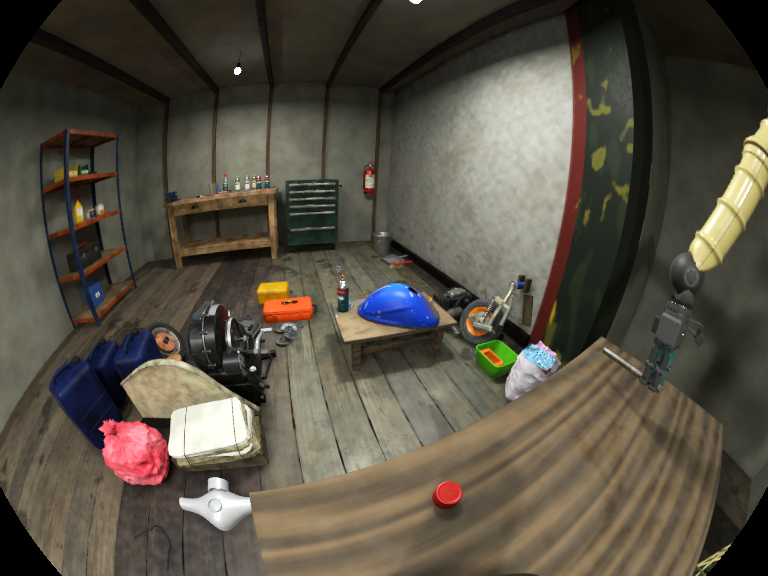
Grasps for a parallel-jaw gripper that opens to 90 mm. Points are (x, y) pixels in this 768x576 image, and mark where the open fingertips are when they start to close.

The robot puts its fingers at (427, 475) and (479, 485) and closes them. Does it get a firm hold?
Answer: No

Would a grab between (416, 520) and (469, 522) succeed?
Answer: No

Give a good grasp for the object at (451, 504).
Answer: [[428, 487], [464, 507]]

